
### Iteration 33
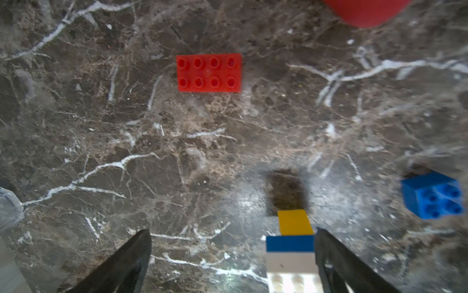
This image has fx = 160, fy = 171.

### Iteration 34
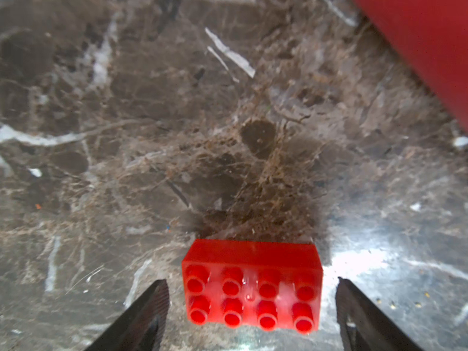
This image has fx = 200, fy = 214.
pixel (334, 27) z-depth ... 0.08 meters.
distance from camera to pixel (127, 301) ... 0.13 meters.
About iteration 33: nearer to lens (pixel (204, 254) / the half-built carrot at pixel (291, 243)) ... The half-built carrot at pixel (291, 243).
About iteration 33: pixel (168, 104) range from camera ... 0.19 meters.
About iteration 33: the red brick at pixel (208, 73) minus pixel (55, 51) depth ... -0.04 meters.
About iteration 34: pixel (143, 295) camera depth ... 0.08 meters.
